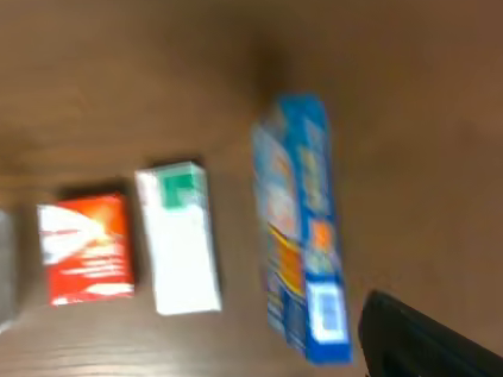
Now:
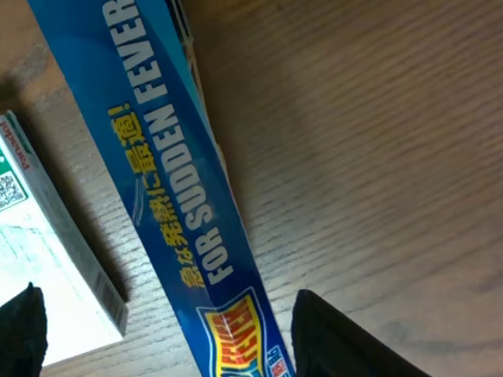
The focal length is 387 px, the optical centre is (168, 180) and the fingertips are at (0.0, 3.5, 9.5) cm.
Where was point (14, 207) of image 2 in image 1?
[191, 208]
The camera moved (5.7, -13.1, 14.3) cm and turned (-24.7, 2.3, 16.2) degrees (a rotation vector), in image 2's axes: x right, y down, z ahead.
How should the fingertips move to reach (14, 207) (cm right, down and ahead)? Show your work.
Same point in image 1: (191, 208)
Lens distortion: small
Corrected for the turn = (191, 208) rotated by (24.7, -2.3, -16.2) degrees = (159, 31)
Disparity in y = 31 − 207 = -176 px
Pixels from centre = 31 − 180 = -149 px
Depth = (focal length × move down − pixels from centre × move ahead) ÷ disparity = (387 × (-13.1) − (-149) × 14.3) ÷ (-176) = (-5069.7 − (-2130.7)) ÷ (-176) = -2939 ÷ (-176) = 16.7 cm
Right of the camera = (x − centre x) × depth ÷ focal length = (14 − 168) × 16.7 ÷ 387 = -6.6 cm
Down from the camera = (y − centre y) × depth ÷ focal length = (207 − 180) × 16.7 ÷ 387 = 1.2 cm
Offset = (right, down, depth) − fingertips = (-6.6, 1.2, 16.7) − (0.0, 3.5, 9.5) = (-6.6, -2.3, 7.2) cm
Between the fingers? no
